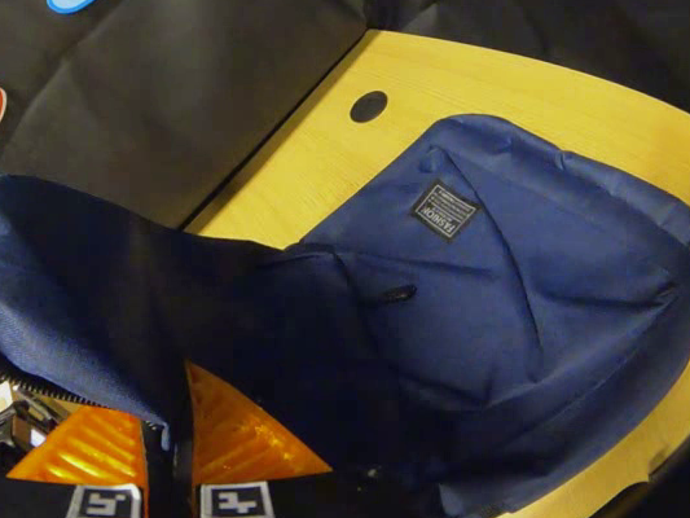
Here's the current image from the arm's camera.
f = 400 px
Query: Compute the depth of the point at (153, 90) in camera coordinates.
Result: 31.4cm
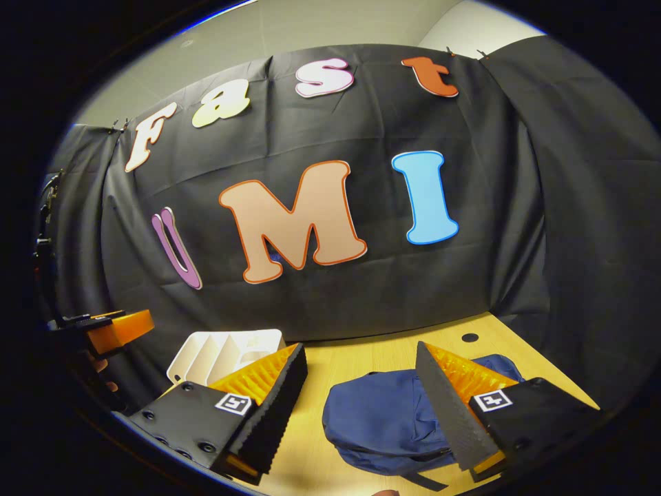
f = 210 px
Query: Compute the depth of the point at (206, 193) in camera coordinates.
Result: 45.1cm
